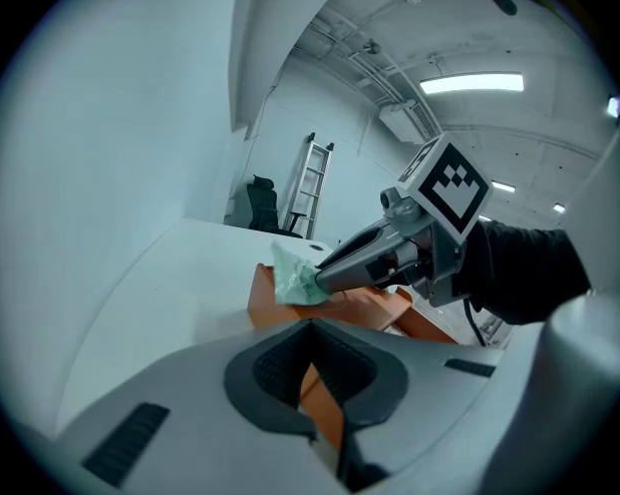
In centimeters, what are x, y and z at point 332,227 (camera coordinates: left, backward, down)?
(-44.2, -292.5, -38.4)

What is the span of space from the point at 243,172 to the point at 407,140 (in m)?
3.358

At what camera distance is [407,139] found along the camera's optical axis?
8.134ft

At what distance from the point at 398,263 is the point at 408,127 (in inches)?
138.17

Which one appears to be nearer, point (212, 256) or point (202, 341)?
point (202, 341)

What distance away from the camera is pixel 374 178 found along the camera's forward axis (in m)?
2.908

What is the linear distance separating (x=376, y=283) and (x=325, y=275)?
5.3cm

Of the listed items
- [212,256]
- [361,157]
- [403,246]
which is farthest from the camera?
[361,157]

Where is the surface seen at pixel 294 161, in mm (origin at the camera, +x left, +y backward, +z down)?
(242, -2150, -1332)

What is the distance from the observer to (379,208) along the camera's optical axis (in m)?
3.293

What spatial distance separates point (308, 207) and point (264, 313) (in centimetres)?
246.1

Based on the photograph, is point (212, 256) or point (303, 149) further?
point (303, 149)

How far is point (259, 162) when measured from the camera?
1932 mm

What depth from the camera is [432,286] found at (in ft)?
0.403

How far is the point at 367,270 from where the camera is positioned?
14.0 centimetres

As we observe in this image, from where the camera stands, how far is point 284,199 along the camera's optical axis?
2317 millimetres

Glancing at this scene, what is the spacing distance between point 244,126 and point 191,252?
1.425 metres

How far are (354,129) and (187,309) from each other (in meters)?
3.280

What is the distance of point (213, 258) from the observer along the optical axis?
30.5 centimetres

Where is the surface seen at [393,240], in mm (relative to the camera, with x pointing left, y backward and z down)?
(-77, -128, -6)

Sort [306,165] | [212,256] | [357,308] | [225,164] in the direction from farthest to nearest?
[306,165]
[225,164]
[212,256]
[357,308]

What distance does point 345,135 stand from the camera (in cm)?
230.0

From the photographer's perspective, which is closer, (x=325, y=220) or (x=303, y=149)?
(x=303, y=149)
